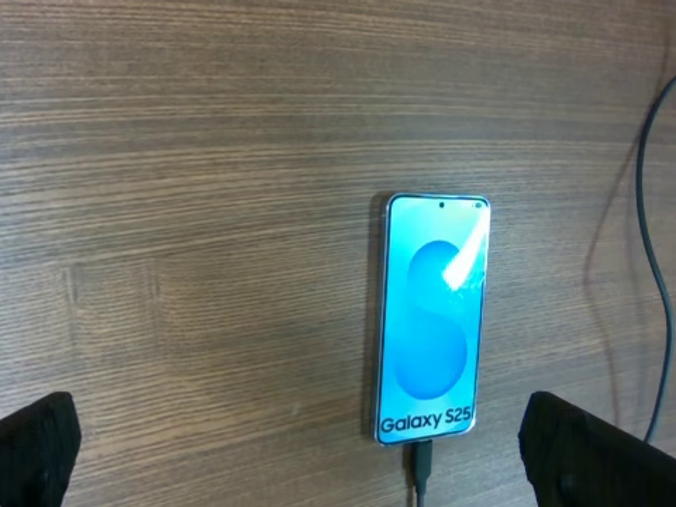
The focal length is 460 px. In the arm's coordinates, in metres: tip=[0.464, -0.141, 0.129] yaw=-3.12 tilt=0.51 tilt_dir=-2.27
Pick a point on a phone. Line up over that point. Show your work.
Phone: pixel (433, 321)
Going straight down, the gripper lands at: (203, 301)
Offset right in the image ~ 0.131 m
Offset up in the image ~ -0.018 m
Image right, in the arm's axes = (cos(yaw), sin(yaw)) = (cos(-3.12), sin(-3.12)) = (-1.000, -0.022)
Image up, in the arm's axes = (-sin(yaw), cos(yaw)) = (0.022, -1.000)
Move = offset right * image right + offset up * image up = 0.131 * (-1.000, -0.022) + (-0.018) * (0.022, -1.000) = (-0.131, 0.015) m
New position = tip + move = (0.464, -0.141) + (-0.131, 0.015) = (0.333, -0.126) m
Length of the move = sqrt((-0.131)**2 + 0.015**2) = 0.132 m
Lined up to begin with (within 0.02 m)? 0.132 >= 0.02, so no
